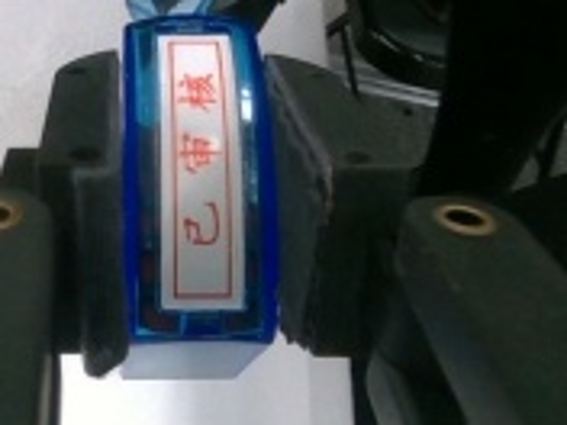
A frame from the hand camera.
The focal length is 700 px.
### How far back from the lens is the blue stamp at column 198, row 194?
The camera is 10.1 centimeters from the blue stamp at column 198, row 194.

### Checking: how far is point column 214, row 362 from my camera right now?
Close to 11.5 centimeters.

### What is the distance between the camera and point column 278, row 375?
About 27.8 centimeters from the camera.

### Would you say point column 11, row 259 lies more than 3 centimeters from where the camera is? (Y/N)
Y

